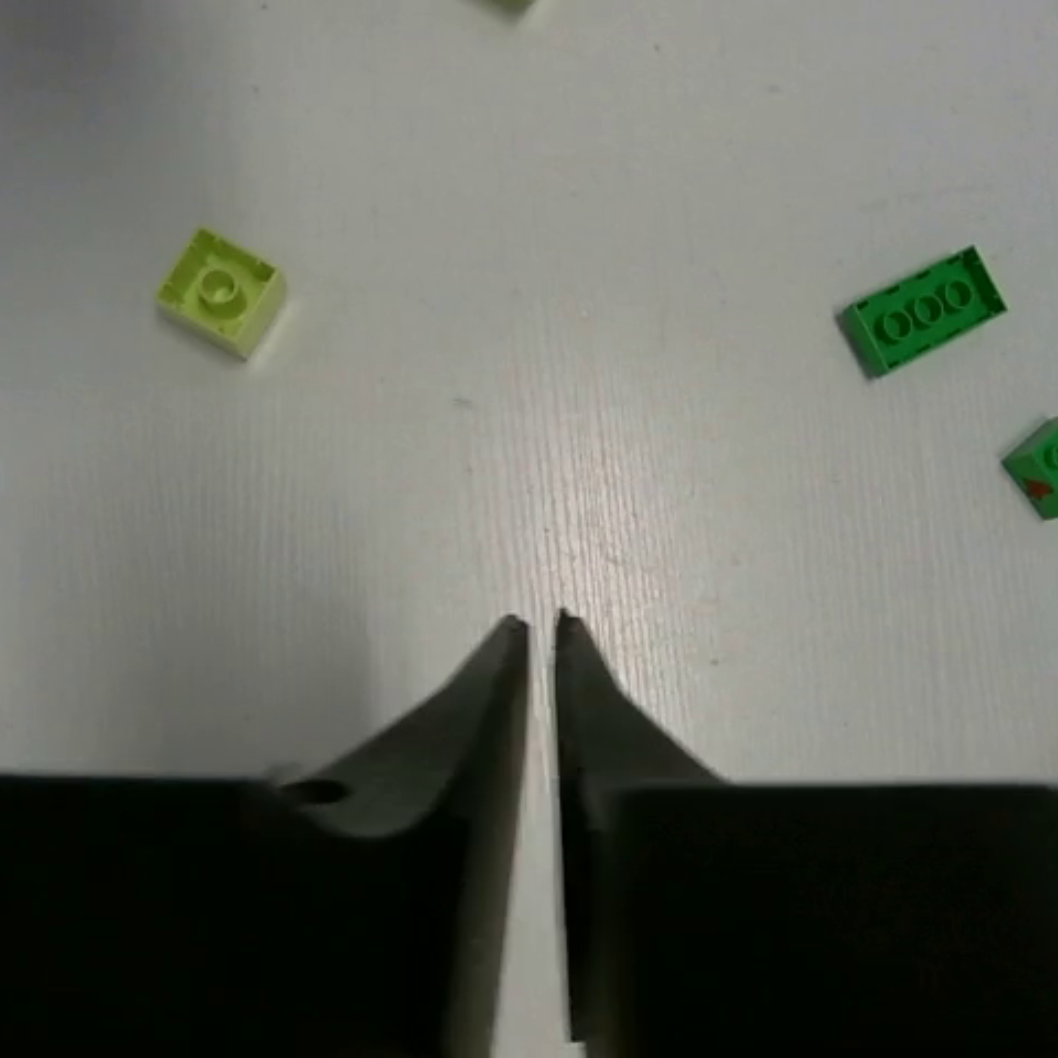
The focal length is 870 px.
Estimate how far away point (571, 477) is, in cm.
33.2
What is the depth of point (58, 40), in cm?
31.6
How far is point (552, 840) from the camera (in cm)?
31.8
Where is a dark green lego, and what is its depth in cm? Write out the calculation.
Position in the image: (946, 298)
Edges: (906, 280), (938, 345)
Apparent span = sqrt((938 - 906)^2 + (345 - 280)^2) = 72 px
Real span: about 3.0 cm
Distance = focal length * real span / apparent span = 870 * 3.0 / 72 = 36.2 cm
